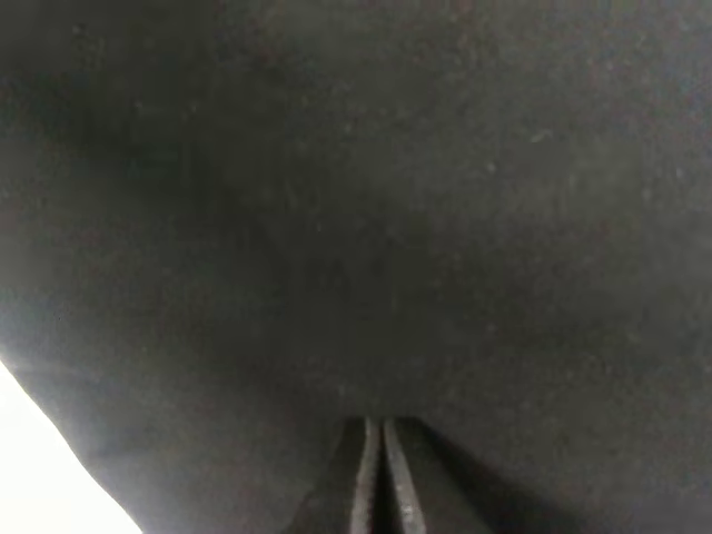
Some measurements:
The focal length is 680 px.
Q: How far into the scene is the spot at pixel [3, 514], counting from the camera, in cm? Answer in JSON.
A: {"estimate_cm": 15.7}
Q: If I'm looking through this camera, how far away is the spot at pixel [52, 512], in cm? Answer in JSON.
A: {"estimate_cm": 15.3}
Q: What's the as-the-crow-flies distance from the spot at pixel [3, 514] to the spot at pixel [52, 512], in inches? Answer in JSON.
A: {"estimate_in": 0.5}
